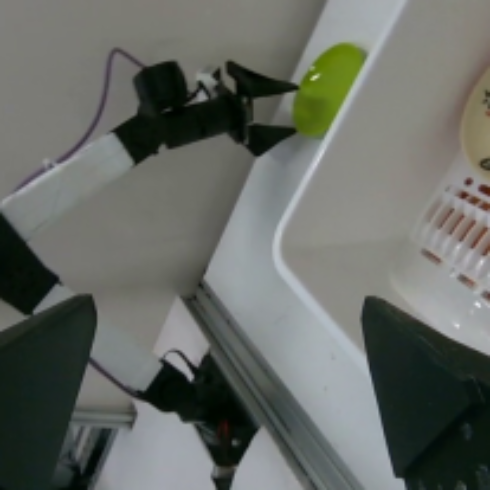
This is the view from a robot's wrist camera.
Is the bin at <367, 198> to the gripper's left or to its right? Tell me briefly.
The lateral correction needed for the bin at <367, 198> is to the right.
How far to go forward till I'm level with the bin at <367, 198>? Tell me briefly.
The approach-axis offset between the TCP and the bin at <367, 198> is 10.0 in.
